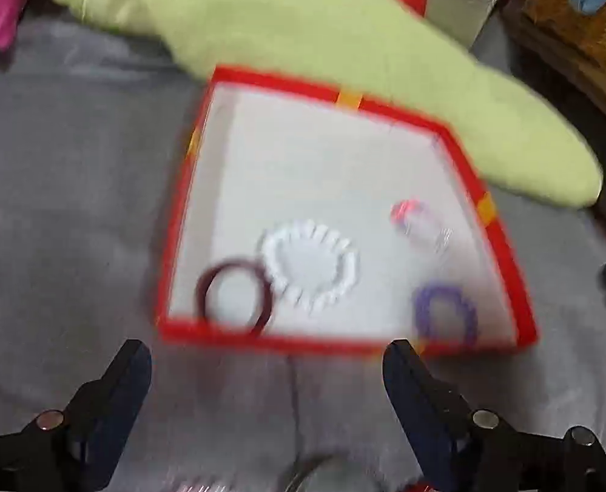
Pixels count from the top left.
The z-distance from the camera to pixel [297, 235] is 0.258 metres.
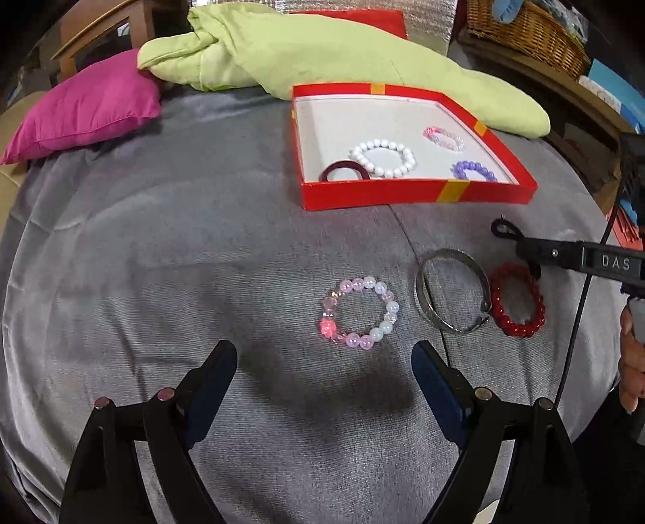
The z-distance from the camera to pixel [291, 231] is 0.182 metres.
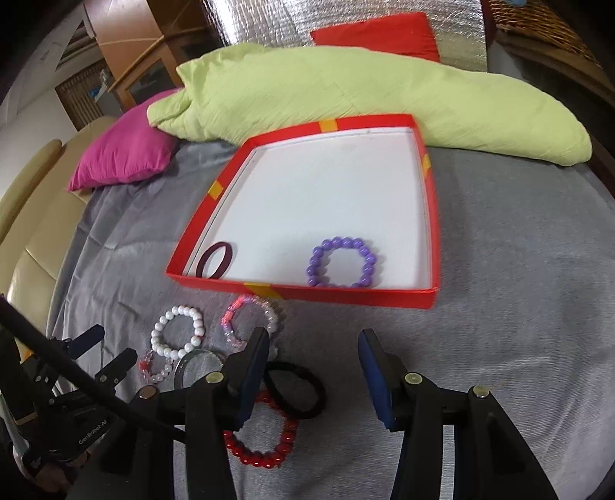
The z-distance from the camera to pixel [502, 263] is 0.154 metres.
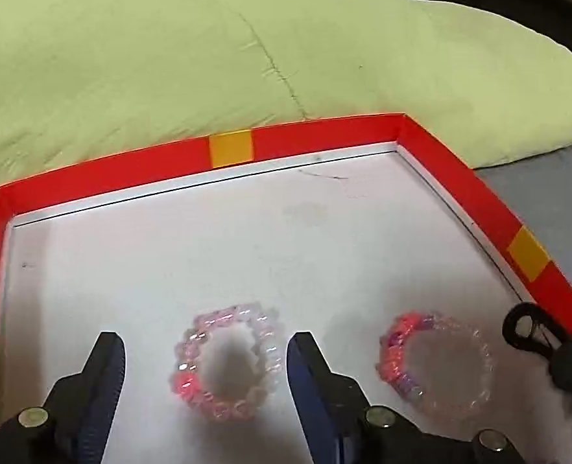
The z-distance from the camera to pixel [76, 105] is 0.178 metres.
